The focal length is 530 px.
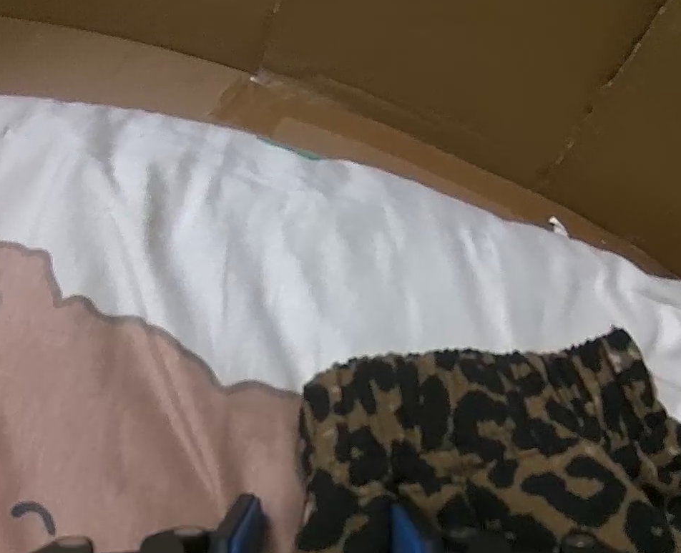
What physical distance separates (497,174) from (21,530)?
1.096ft

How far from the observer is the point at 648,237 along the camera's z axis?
34.0 cm

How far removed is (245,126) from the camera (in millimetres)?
305

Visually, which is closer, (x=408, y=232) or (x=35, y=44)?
(x=408, y=232)

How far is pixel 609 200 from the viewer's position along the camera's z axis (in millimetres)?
333

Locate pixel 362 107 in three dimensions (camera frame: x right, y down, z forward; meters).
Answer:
(0.015, -0.114, 0.343)

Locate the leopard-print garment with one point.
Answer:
(514,450)

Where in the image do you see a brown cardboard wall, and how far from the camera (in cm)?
(400, 21), 29.8 cm

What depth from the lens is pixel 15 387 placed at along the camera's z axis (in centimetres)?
15.1

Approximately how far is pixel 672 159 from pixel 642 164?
22mm

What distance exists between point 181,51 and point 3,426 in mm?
291

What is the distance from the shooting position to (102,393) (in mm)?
160

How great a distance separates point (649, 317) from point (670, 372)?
3.5 centimetres

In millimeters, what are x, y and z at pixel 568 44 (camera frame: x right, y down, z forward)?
(133, -143, 274)

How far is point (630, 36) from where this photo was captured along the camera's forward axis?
255 mm

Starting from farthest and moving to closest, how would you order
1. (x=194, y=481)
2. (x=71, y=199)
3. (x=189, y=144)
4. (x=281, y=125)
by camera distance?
1. (x=281, y=125)
2. (x=189, y=144)
3. (x=71, y=199)
4. (x=194, y=481)

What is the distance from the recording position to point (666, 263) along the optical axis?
34.8cm

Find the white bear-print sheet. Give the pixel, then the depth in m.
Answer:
(185, 278), 0.197 m

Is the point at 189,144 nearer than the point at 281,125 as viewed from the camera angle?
Yes

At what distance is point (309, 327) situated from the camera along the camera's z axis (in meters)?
0.203
